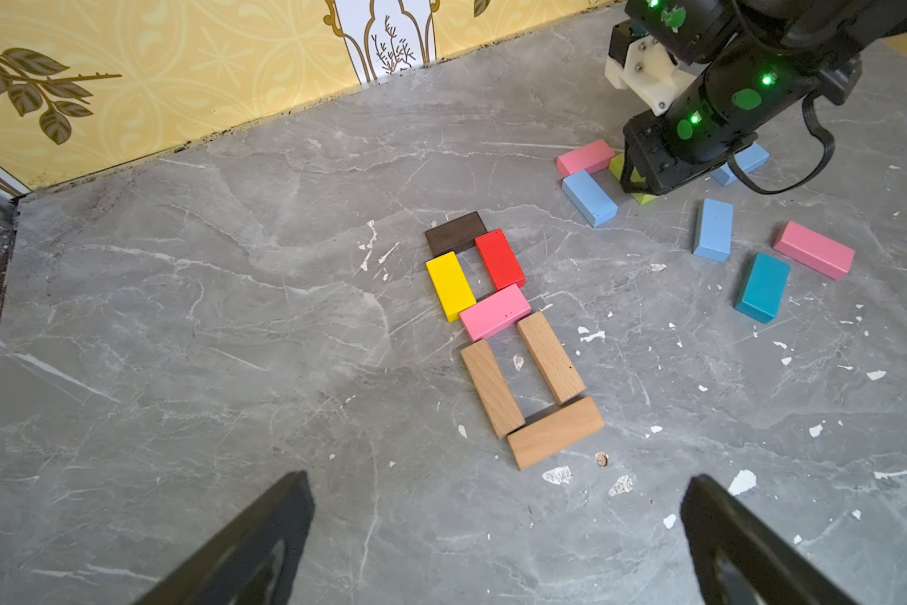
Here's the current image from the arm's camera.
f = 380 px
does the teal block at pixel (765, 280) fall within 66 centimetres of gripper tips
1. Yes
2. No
1
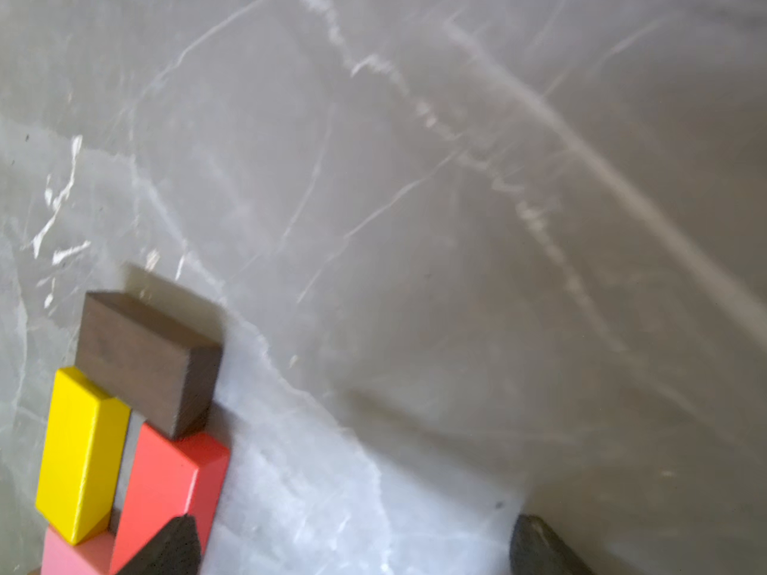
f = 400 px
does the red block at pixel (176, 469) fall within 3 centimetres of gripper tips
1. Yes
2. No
2
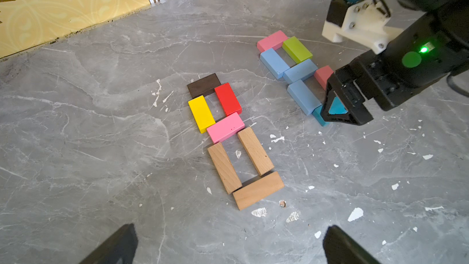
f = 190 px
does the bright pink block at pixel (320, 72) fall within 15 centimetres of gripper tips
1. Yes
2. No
2
